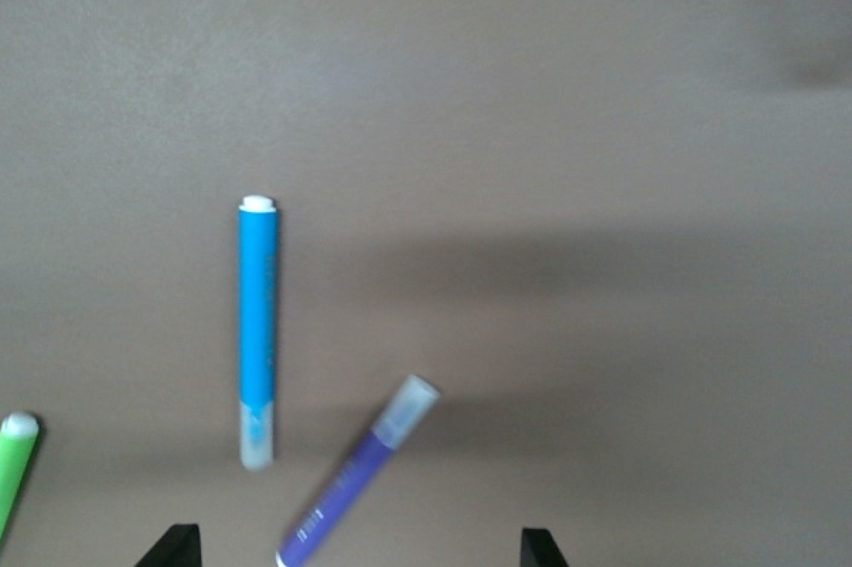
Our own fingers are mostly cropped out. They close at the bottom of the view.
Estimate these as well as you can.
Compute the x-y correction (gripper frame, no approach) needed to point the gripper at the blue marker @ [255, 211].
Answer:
Left 52 mm, then up 107 mm
